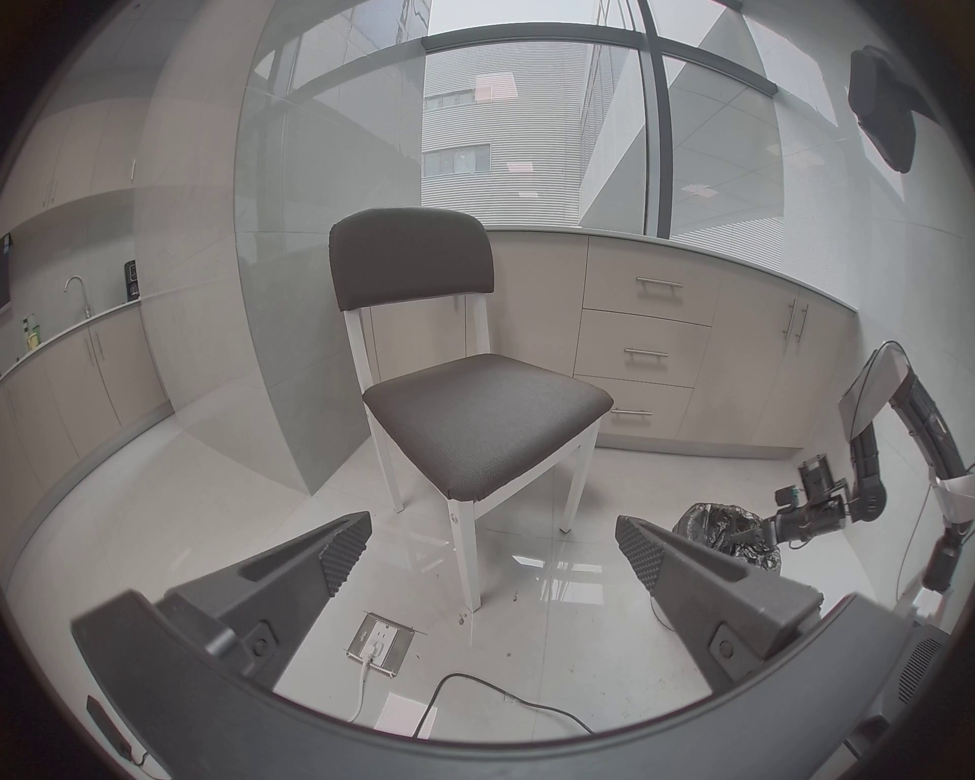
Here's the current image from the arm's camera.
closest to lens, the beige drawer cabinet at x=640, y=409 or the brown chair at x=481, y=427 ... the brown chair
